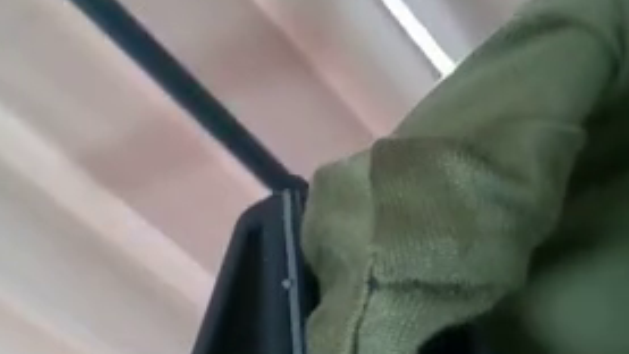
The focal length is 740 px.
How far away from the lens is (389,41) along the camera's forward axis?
0.770 m

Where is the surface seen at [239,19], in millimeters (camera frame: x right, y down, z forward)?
(-78, -158, 766)

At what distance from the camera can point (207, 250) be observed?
35.41 inches

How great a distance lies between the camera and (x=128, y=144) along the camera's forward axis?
820 millimetres

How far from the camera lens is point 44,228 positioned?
0.899 metres

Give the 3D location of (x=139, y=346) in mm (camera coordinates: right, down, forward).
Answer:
(-249, 237, 1022)

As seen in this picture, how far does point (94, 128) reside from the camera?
31.46 inches

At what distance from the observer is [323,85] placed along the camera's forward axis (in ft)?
2.711

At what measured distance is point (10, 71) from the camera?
742mm

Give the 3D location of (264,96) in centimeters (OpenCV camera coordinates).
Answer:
(-5.7, -8.6, 81.0)

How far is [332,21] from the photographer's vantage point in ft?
2.505

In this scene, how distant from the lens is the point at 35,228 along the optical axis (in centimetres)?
89.6
